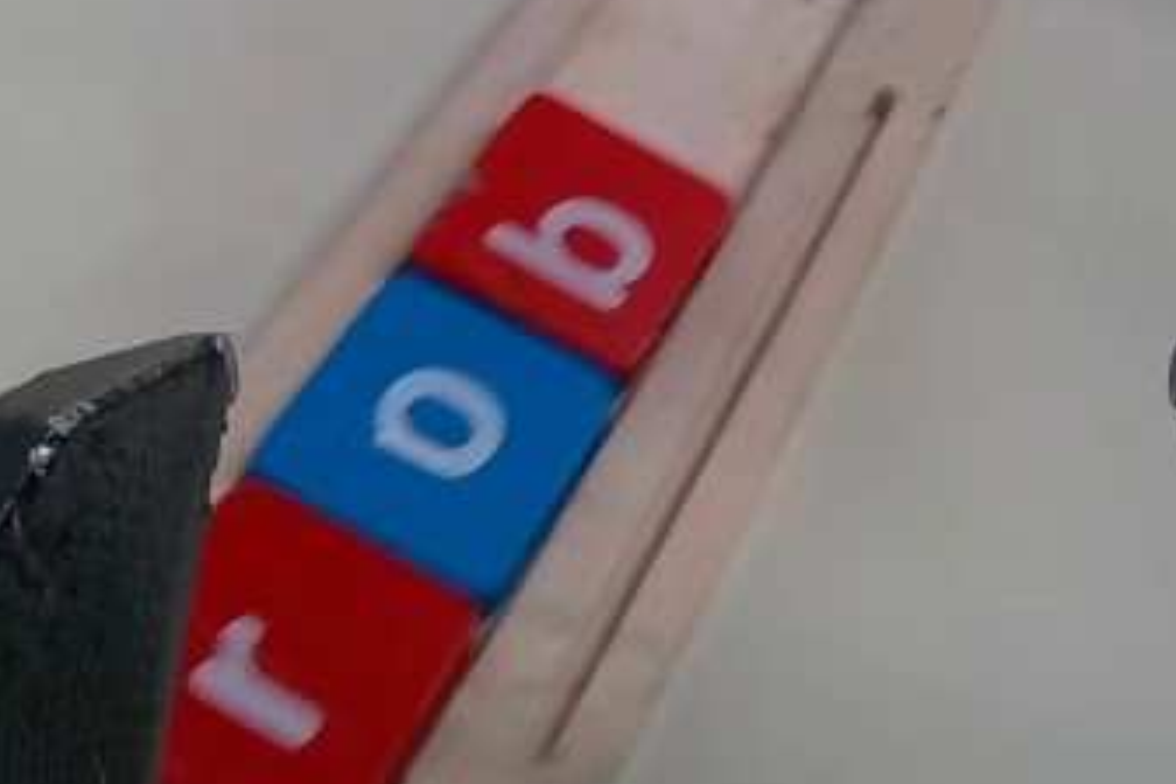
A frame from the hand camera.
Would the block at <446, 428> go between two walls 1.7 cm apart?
no

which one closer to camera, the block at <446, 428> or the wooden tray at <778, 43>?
The block, by the look of it.

